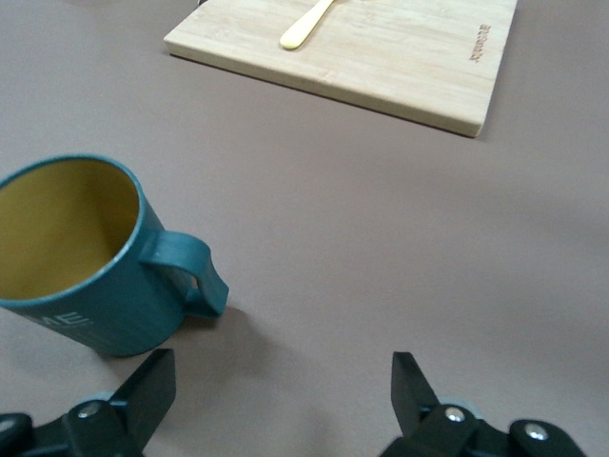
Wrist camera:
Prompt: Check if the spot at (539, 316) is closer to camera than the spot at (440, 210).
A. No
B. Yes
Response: B

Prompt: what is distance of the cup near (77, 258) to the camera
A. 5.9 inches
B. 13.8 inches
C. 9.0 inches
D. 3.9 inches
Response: C

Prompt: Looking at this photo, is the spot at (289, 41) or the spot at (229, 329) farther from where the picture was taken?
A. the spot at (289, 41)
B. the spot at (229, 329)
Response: A

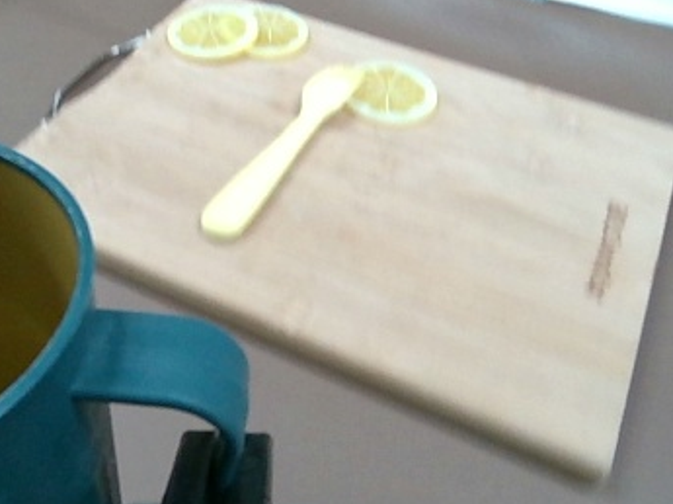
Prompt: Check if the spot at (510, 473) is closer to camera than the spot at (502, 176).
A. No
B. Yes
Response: B

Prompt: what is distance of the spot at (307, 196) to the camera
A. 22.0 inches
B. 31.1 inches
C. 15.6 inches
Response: C

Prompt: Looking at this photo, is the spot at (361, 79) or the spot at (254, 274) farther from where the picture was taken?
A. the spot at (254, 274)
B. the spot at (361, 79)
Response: B

